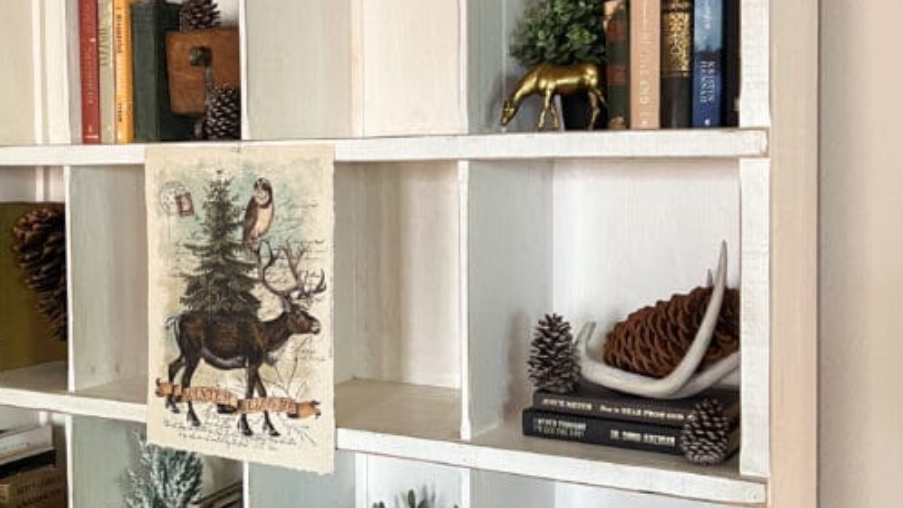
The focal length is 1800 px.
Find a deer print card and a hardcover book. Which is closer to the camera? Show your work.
Deer print card: pixel (240, 300), depth ≈ 209.7 cm
Hardcover book: pixel (733, 19), depth ≈ 180.2 cm
Compare the depths: 180.2 < 209.7
Closer to the camera: hardcover book
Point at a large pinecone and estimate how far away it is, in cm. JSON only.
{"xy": [671, 332], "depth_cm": 190.2}
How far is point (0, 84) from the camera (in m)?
2.526
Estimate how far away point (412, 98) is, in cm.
222.2
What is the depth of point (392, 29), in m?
2.238
